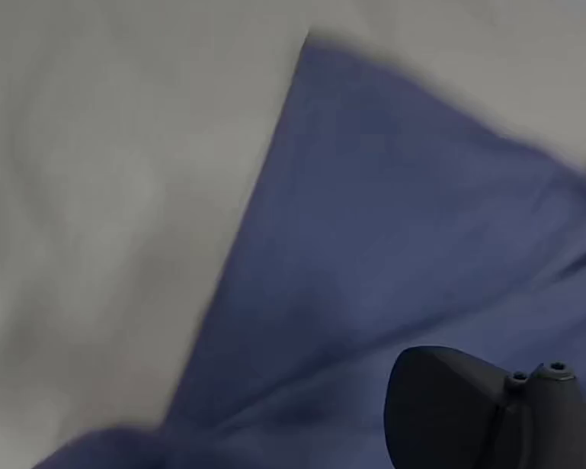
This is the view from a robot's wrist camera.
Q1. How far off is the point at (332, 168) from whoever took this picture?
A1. I'd say 269 millimetres.

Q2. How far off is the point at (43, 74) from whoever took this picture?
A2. I'd say 232 millimetres.

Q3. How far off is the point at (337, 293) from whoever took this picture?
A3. I'd say 227 millimetres.

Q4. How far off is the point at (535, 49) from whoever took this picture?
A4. I'd say 528 millimetres.

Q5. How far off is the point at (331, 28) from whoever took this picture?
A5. I'd say 362 millimetres.

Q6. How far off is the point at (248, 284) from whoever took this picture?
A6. I'd say 214 millimetres.

